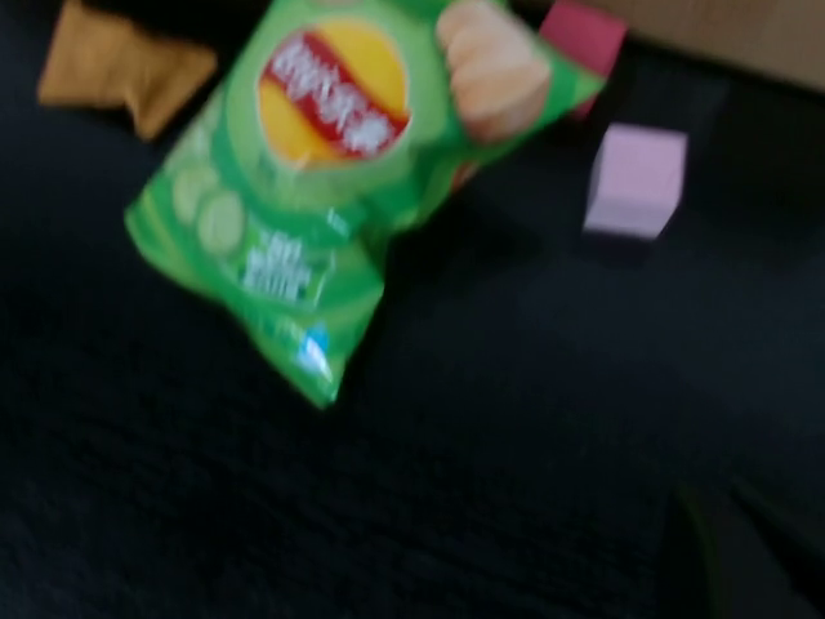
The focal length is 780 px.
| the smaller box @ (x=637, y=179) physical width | 41 millimetres |
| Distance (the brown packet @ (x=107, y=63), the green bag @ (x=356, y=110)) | 180 millimetres |
